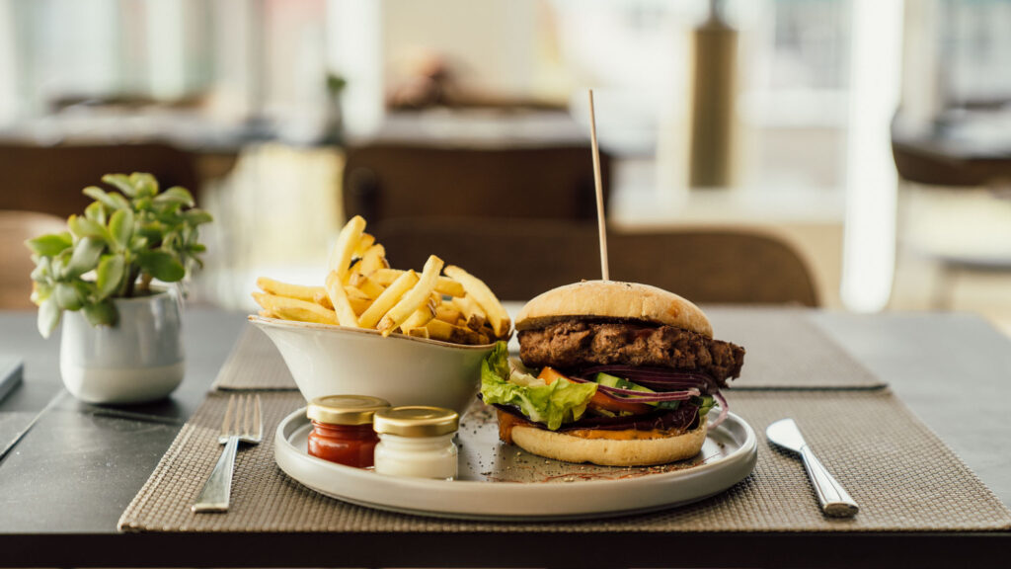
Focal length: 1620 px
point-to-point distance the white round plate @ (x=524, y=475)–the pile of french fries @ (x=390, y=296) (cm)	12.9
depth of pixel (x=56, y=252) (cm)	100.5
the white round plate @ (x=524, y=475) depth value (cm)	85.4
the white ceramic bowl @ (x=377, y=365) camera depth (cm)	90.2
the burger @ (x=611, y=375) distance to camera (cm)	88.8
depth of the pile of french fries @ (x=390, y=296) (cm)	90.3
